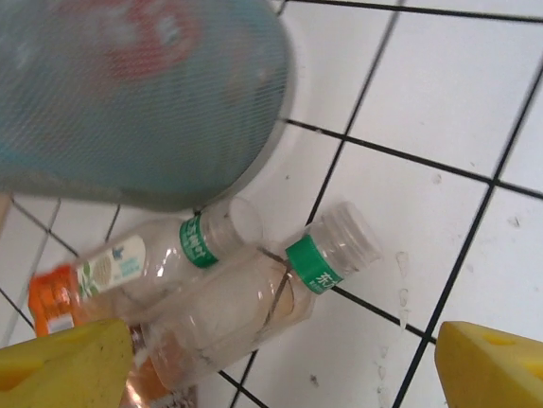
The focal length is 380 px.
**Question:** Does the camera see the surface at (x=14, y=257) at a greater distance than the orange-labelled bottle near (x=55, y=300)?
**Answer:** yes

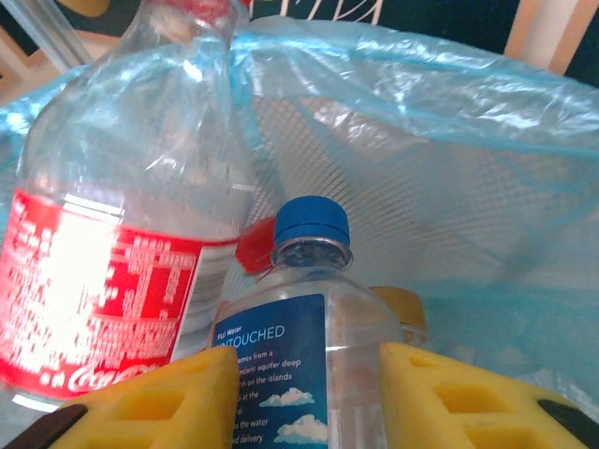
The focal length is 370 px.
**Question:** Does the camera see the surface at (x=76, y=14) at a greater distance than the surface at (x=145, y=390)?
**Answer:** yes

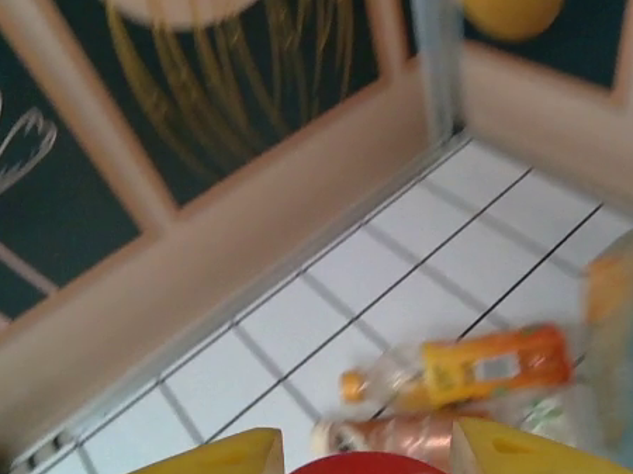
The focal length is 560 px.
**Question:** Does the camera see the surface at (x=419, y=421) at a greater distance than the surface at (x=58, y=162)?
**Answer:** no

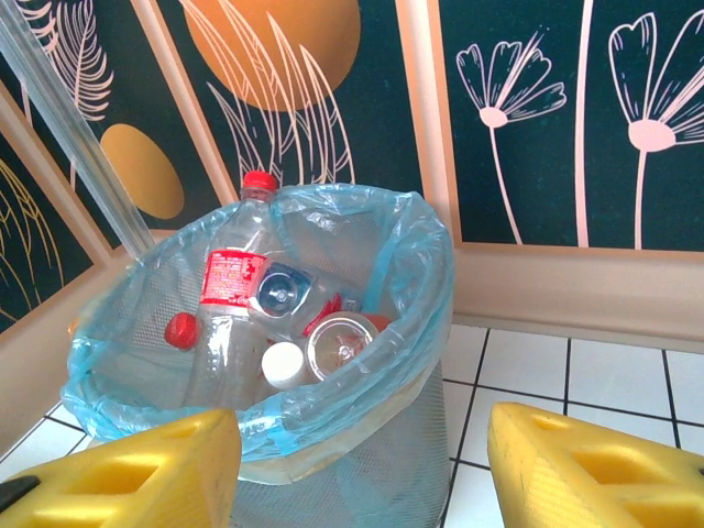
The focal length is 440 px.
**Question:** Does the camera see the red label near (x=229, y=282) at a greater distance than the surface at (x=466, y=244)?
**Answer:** no

